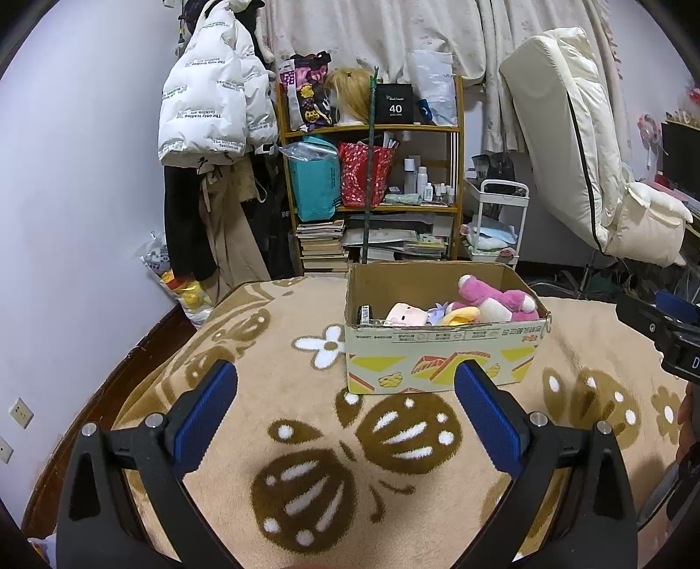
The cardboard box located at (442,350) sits 26.9 cm from the camera.
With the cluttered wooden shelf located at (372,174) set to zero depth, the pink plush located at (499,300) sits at -67.8 cm.
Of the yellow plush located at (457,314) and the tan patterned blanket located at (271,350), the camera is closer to the yellow plush.
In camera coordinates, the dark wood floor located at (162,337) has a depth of 104.3 cm.
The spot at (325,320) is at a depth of 45.4 cm.
